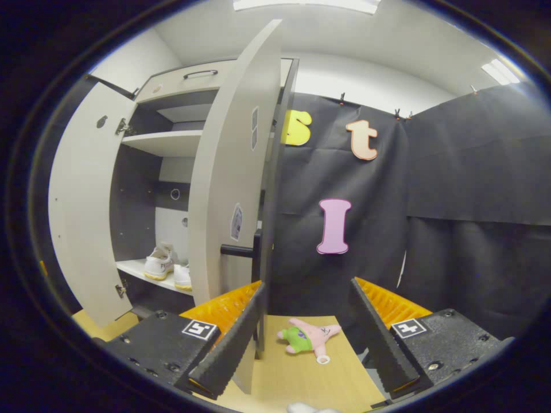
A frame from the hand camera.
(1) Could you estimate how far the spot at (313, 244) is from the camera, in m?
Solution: It's roughly 0.905 m from the lens.
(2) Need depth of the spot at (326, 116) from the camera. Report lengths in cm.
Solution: About 92.0 cm.
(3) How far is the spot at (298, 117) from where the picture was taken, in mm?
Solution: Approximately 923 mm.
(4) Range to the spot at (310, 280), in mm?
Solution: Depth: 898 mm.
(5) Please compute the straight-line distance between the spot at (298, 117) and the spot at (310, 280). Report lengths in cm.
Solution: It's about 101.9 cm.
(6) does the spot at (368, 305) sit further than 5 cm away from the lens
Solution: Yes
